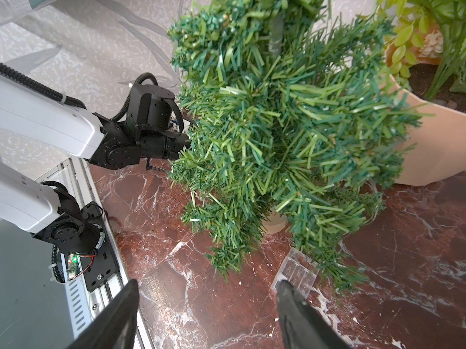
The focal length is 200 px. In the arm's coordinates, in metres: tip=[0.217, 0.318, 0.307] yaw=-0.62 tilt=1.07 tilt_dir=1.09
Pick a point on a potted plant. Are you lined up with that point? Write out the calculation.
Potted plant: at (297, 135)
Where the gripper would land if lowered straight down: (248, 308)
Gap right in the picture: about 0.063 m
Gap up in the picture: about 0.092 m
Picture right, in the arm's axes = (cos(yaw), sin(yaw)) = (cos(-0.62), sin(-0.62)) = (0.814, -0.581)
Picture up, in the arm's axes = (-sin(yaw), cos(yaw)) = (0.581, 0.814)
Move = gap right * picture right + gap up * picture up = 0.063 * (0.814, -0.581) + 0.092 * (0.581, 0.814) = (0.105, 0.038) m
New position = tip + move = (0.217, 0.318) + (0.105, 0.038) = (0.322, 0.356) m
Length of the move = sqrt(0.105^2 + 0.038^2) = 0.112 m
Lined up (within 0.02 m)? 0.112 >= 0.02, so no
